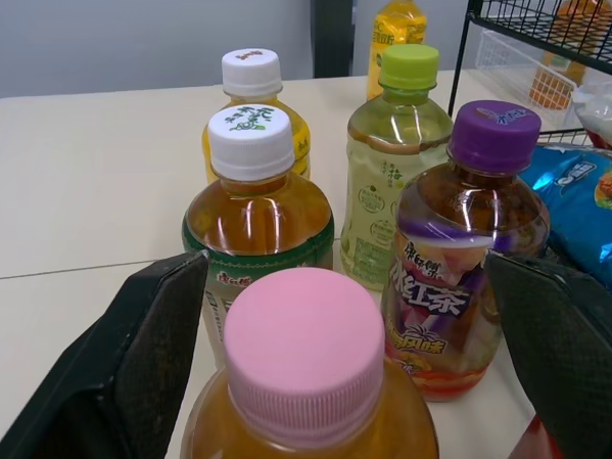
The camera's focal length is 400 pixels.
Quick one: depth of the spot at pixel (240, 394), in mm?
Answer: Looks like 74 mm.
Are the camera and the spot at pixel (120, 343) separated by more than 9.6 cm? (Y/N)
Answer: N
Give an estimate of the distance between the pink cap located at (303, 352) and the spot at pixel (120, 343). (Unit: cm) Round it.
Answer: I'd say 3 cm.
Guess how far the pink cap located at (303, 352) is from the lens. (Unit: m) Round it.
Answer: Maybe 0.07 m.
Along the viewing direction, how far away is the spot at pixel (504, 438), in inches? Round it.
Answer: The camera is 8 in from the spot at pixel (504, 438).
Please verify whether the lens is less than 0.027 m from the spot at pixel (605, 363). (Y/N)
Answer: N
